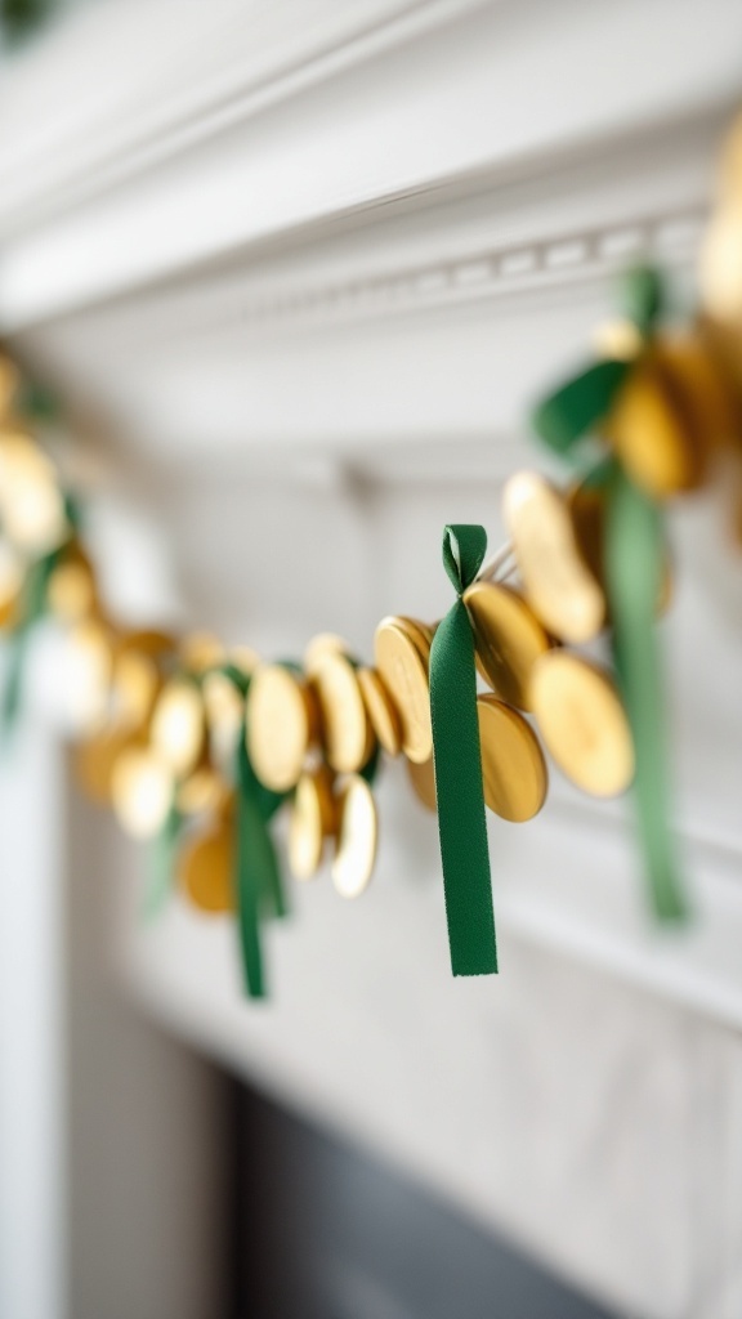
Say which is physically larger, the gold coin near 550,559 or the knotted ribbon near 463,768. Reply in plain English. Between the knotted ribbon near 463,768 and the gold coin near 550,559, the one that would be longer end to end is the knotted ribbon.
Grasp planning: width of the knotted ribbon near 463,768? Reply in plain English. The width of the knotted ribbon near 463,768 is 1.0 cm.
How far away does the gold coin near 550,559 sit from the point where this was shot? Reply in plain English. The gold coin near 550,559 sits 39.3 cm from the camera.
